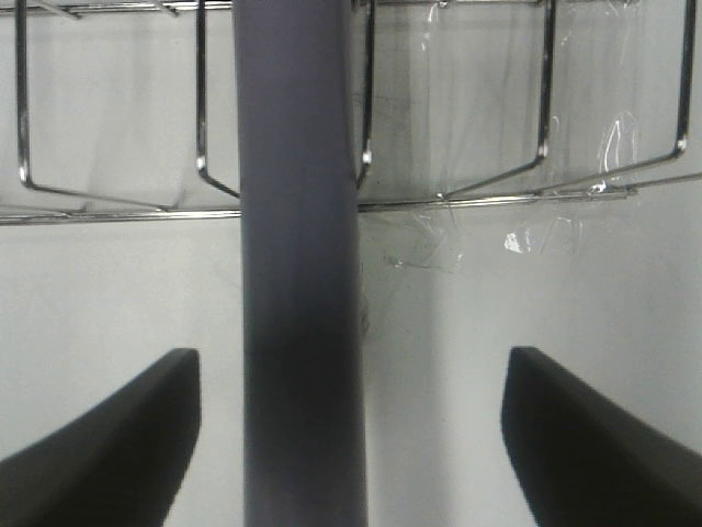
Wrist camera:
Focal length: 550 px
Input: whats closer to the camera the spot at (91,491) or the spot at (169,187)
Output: The spot at (91,491)
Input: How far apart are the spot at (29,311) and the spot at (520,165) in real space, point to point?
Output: Roughly 21.4 centimeters
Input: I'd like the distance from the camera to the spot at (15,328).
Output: Roughly 23.2 centimeters
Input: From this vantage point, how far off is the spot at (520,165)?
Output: Roughly 22.9 centimeters
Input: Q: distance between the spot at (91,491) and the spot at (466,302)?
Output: Roughly 18.2 centimeters
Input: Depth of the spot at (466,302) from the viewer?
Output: Roughly 23.4 centimeters
